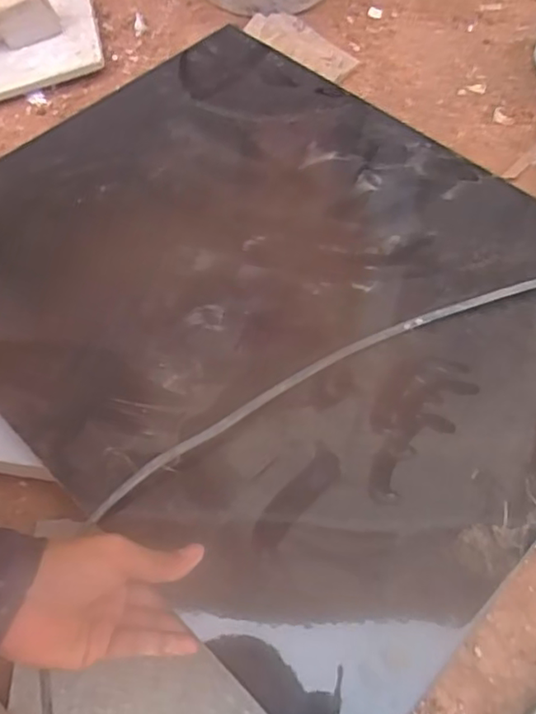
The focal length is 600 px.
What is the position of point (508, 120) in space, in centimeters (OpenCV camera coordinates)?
(29.1, -28.4, 71.7)

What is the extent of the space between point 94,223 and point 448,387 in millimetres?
358

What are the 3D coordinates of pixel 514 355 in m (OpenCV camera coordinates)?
(0.199, 0.000, 0.474)

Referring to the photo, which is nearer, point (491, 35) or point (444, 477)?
point (444, 477)

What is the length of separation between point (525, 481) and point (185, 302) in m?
0.304

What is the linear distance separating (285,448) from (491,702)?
27.0 centimetres

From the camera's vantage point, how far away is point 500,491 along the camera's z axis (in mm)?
419

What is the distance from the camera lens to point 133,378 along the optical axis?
0.487 m

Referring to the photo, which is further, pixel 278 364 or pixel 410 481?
pixel 278 364

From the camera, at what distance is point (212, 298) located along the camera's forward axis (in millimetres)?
520

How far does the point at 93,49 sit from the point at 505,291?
593mm

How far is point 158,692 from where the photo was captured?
18.57 inches

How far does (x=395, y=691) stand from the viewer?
358 mm

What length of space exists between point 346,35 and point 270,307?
0.496 meters

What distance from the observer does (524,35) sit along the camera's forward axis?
0.779 metres

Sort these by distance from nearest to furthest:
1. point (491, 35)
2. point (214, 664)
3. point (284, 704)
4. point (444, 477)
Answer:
point (284, 704) < point (444, 477) < point (214, 664) < point (491, 35)

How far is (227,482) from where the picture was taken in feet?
1.427

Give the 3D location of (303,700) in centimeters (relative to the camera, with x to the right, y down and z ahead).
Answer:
(2.2, 20.7, 35.9)

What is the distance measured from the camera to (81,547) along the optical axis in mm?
370

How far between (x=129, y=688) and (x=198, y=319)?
297mm

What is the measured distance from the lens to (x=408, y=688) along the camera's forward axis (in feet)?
1.178

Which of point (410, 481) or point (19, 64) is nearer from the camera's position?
point (410, 481)

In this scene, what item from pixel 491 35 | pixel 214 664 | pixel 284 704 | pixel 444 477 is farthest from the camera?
pixel 491 35
